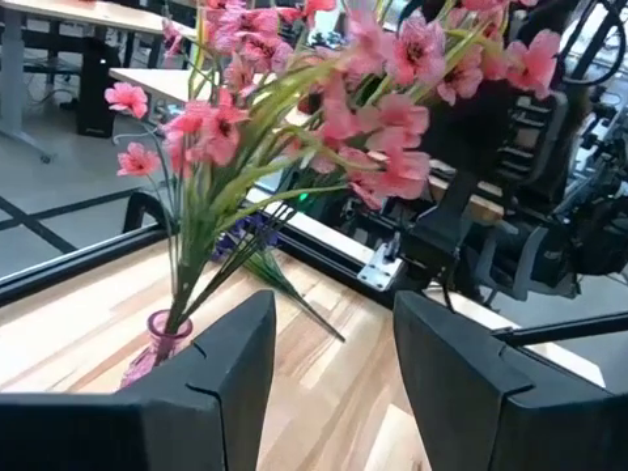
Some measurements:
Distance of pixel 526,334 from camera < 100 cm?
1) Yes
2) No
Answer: 1
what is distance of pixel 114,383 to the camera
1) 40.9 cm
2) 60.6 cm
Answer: 1
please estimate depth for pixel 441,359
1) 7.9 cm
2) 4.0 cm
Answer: 1
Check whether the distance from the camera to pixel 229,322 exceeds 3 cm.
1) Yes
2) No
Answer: 1
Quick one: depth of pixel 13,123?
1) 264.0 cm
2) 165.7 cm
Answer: 1
